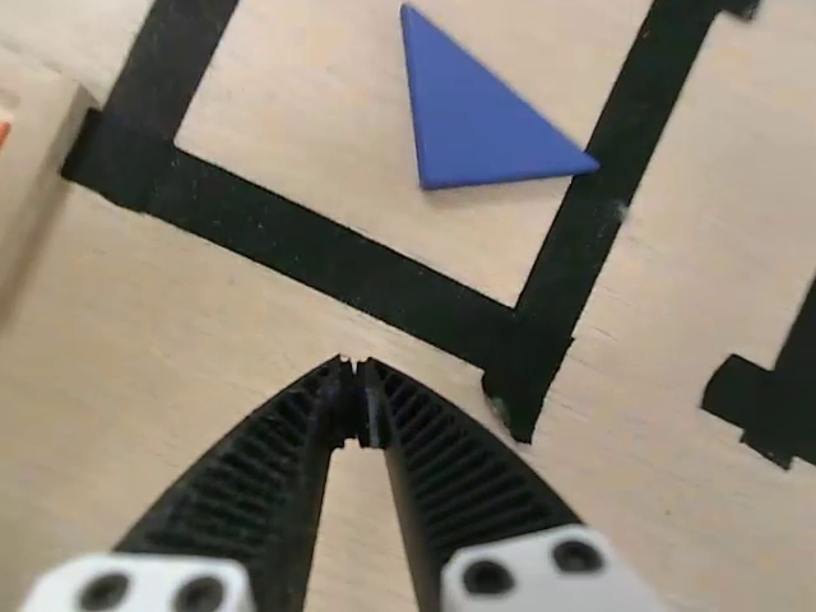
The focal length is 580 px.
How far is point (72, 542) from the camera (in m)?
0.150
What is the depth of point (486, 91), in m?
0.149
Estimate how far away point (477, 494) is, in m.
0.091
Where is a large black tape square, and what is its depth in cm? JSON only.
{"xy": [319, 262], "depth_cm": 15.4}
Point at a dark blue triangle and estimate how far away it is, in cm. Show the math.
Location: (478, 121)
Edges: (419, 182), (504, 81)
Apparent size = √((504 − 419)² + (182 − 81)²) = 132 px
True size ≈ 3.4 cm
Depth = focal length × true size ÷ apparent size = 580 × 3.4 ÷ 132 = 14.9 cm
